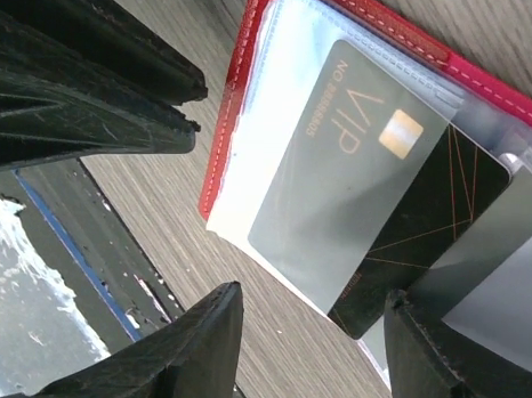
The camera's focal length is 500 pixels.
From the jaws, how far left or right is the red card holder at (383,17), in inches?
right by 0.7 inches
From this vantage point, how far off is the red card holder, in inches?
4.7 inches
